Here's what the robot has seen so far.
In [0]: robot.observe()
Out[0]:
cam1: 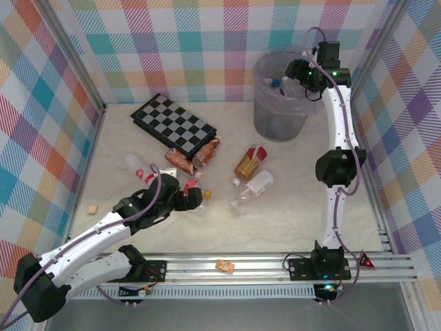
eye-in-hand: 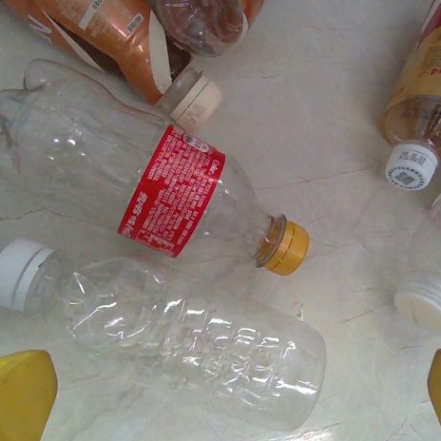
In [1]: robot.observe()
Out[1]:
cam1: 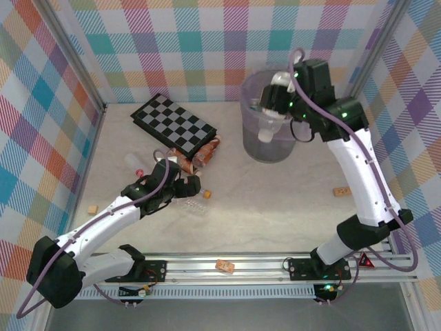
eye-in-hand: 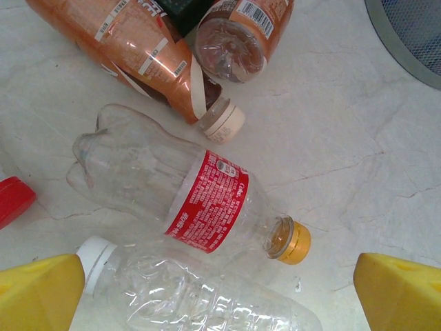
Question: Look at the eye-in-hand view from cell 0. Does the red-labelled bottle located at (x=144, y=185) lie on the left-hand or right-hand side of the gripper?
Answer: left

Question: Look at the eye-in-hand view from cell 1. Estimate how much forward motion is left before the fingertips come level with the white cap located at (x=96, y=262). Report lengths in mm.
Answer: 48

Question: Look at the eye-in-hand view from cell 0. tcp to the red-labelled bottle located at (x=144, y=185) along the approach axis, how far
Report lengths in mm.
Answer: 85

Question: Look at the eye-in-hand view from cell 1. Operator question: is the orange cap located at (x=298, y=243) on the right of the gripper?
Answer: Yes.

